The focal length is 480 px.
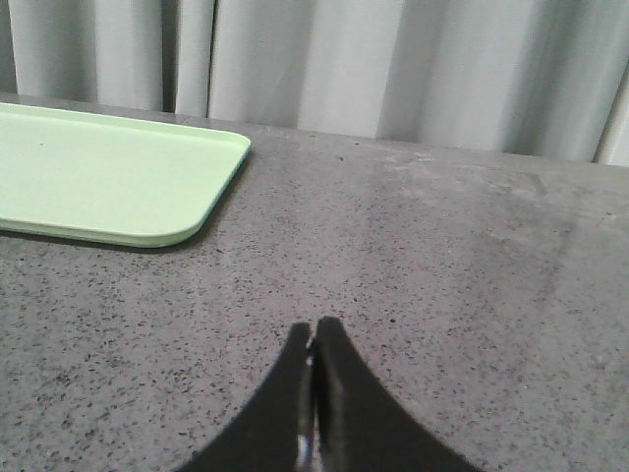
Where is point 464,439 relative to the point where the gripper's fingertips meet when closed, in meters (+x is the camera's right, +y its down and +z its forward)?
(0.061, 0.058, 0.087)

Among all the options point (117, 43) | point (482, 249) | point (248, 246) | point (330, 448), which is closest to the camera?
point (330, 448)

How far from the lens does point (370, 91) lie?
627 millimetres

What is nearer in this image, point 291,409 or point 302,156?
point 291,409

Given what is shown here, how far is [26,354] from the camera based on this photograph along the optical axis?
220mm

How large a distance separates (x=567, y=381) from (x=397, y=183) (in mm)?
277

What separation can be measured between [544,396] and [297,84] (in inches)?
19.49

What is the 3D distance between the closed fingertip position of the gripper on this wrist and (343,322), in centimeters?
15.4

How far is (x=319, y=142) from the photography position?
1.977ft

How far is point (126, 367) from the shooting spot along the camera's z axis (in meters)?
0.220

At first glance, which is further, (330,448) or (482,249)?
(482,249)

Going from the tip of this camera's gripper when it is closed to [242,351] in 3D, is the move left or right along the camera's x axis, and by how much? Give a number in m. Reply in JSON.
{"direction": "left", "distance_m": 0.037}

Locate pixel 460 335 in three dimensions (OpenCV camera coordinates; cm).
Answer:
(8.2, 6.1, 26.9)

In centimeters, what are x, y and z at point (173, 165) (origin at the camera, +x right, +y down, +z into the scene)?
(-13.1, -5.6, 46.2)

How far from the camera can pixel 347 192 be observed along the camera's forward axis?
45.3cm

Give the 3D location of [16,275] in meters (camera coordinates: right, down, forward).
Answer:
(-0.166, 0.029, 0.274)

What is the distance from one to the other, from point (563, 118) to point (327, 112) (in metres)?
0.306

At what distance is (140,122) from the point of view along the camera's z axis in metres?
0.544

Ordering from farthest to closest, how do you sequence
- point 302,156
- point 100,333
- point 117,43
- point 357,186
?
point 117,43
point 302,156
point 357,186
point 100,333

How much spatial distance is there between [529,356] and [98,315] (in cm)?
22.6

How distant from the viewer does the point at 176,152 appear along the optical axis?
496 mm

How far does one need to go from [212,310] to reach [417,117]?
46.2 centimetres

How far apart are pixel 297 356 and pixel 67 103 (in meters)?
0.649

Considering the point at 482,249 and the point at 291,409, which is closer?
the point at 291,409

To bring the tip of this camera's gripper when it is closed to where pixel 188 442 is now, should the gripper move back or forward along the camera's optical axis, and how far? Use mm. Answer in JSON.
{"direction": "forward", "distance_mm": 72}

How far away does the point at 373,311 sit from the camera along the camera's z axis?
0.280 metres

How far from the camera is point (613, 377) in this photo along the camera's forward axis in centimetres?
25.1
